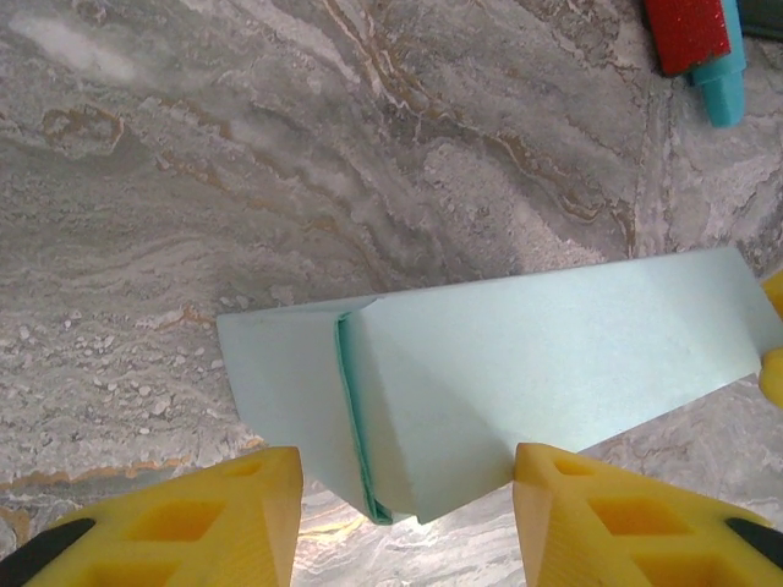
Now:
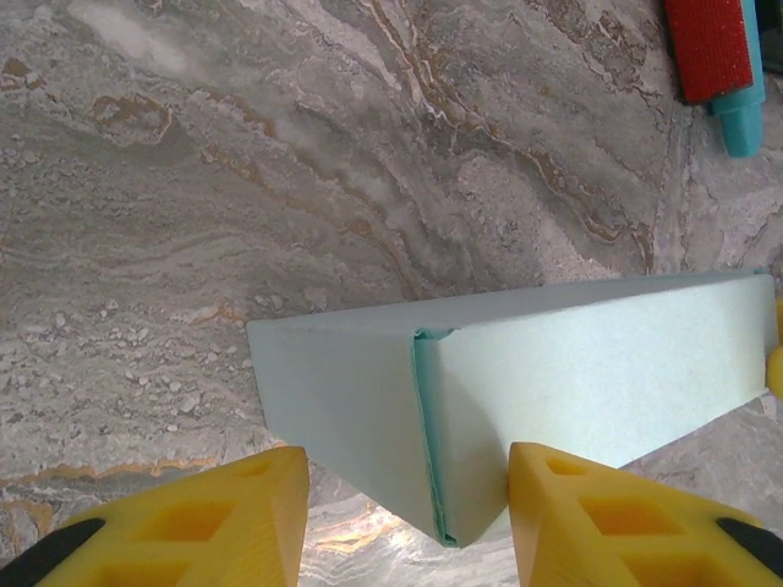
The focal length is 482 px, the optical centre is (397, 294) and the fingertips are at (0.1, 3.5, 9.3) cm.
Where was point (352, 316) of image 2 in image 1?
[310, 306]
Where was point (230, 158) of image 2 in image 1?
[186, 163]
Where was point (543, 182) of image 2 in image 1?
[515, 166]
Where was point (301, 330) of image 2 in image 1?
[255, 321]
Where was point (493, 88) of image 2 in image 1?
[457, 74]
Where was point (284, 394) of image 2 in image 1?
[248, 393]
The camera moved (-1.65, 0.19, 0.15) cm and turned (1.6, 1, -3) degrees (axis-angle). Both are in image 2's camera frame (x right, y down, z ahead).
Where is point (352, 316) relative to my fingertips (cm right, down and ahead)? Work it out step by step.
Same point in image 1: (310, 306)
Lens distortion: small
Without the rotation = (310, 306) rotated by (-1.6, -1, 3) degrees = (300, 315)
Shift in x = 300 - 352 = -52 px
Pixels from centre = 300 - 397 = -97 px
Depth = (focal length × move right - pixels from centre × move ahead) / shift = (482 × (-1.65) - (-97) × 0.15) / (-52) = (-795.3 - (-14.55)) / (-52) = -780.75 / (-52) = 15.0 cm
Right of the camera = (x - centre x) × depth / focal length = (352 - 397) × 15.0 / 482 = -1.4 cm
Down from the camera = (y - centre y) × depth / focal length = (316 - 294) × 15.0 / 482 = 0.7 cm
Offset = (right, down, depth) - fingertips = (-1.4, 0.7, 15.0) - (0.1, 3.5, 9.3) = (-1.5, -2.8, 5.7) cm
Between the fingers? no
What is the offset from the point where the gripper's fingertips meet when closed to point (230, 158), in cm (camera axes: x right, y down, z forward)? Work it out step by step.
Same point in image 1: (186, 163)
Lens distortion: small
Without the rotation = (186, 163) rotated by (-1.6, -1, 3) degrees = (184, 165)
Shift in x = 184 - 230 = -46 px
Pixels from centre = 184 - 397 = -213 px
Depth = (focal length × move right - pixels from centre × move ahead) / shift = (482 × (-1.65) - (-213) × 0.15) / (-46) = (-795.3 - (-31.95)) / (-46) = -763.35 / (-46) = 16.6 cm
Right of the camera = (x - centre x) × depth / focal length = (230 - 397) × 16.6 / 482 = -5.8 cm
Down from the camera = (y - centre y) × depth / focal length = (158 - 294) × 16.6 / 482 = -4.7 cm
Offset = (right, down, depth) - fingertips = (-5.8, -4.7, 16.6) - (0.1, 3.5, 9.3) = (-5.9, -8.2, 7.3) cm
Between the fingers? no
